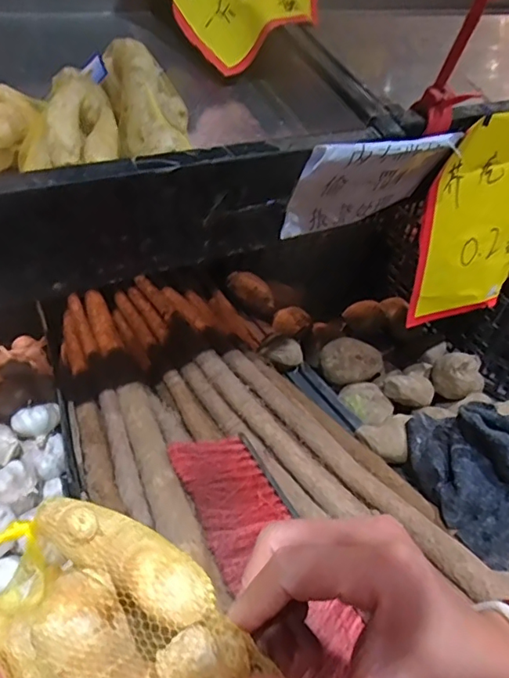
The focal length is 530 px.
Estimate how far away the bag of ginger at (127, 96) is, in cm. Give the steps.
Opposite edges: (29, 145), (191, 145)
Physical span ≈ 13.7 cm
Span in the image = 191 − 29 = 162 px
Distance = focal length × physical span ÷ span in the image = 530 × 13.7 ÷ 162 = 44.8 cm
